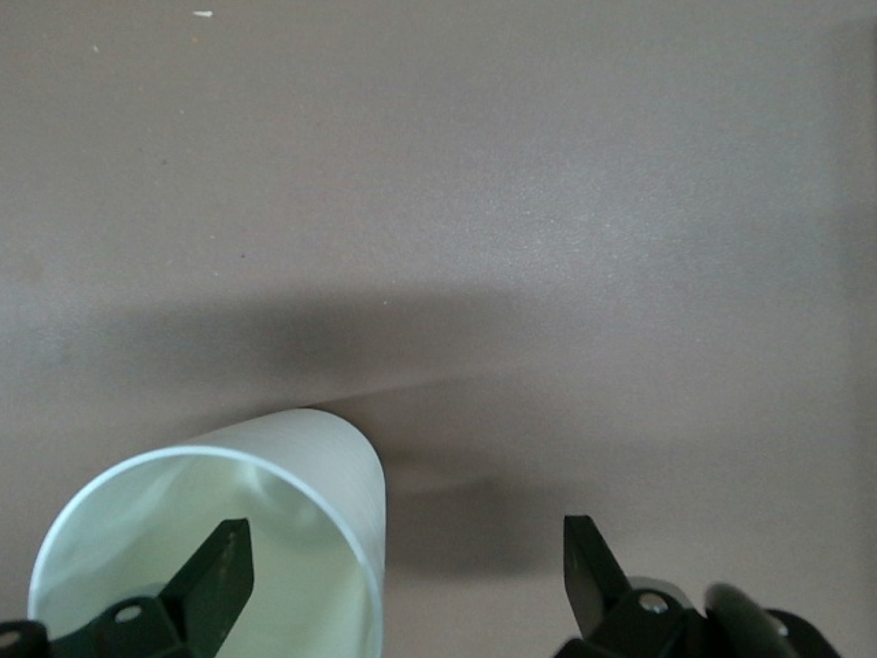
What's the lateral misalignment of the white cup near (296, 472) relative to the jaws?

left by 20 mm

